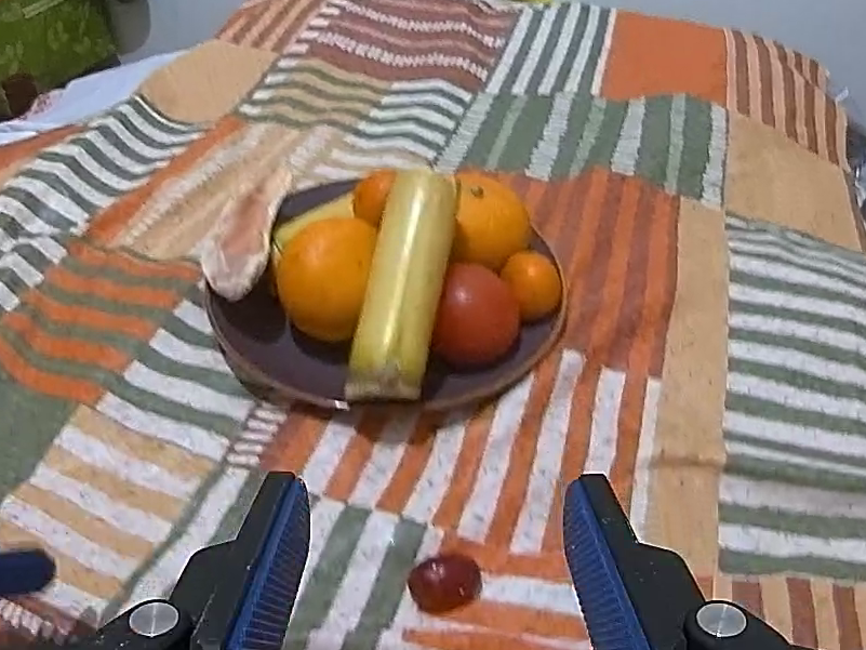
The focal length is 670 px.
Q: To retreat from the dark plate located at [267, 353], should a gripper at the image's centre head left or right in the picture?
A: right
Q: From which side should air be blown at the dark plate located at [267, 353] to move it toward the photo's middle, left or right?
A: left
Q: Panning which way, right or left, would be sensible if you want the green bag located at [45, 30] centred in the shot?
A: left
